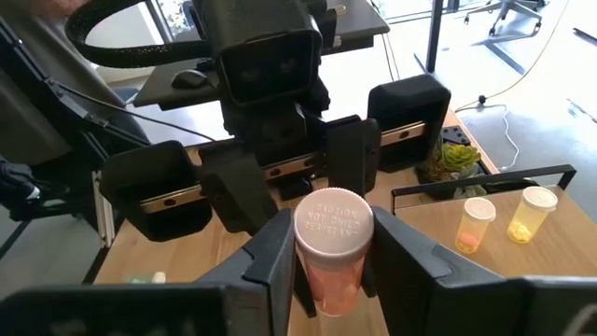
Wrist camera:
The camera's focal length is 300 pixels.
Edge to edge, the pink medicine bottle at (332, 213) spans 2.0 centimeters.
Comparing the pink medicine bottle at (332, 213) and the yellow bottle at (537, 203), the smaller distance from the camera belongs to the pink medicine bottle.
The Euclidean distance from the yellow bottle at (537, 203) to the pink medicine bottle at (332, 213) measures 27.2 centimeters.
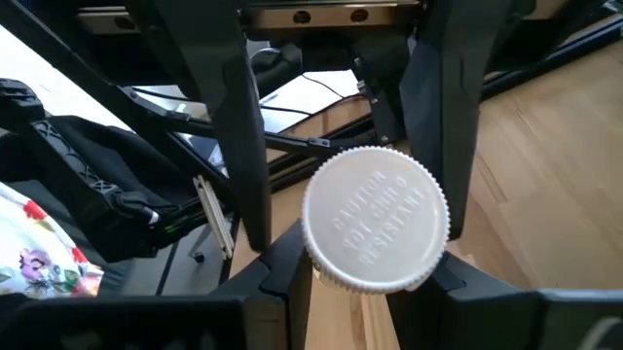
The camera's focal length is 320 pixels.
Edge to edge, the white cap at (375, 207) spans 2.8 centimeters.
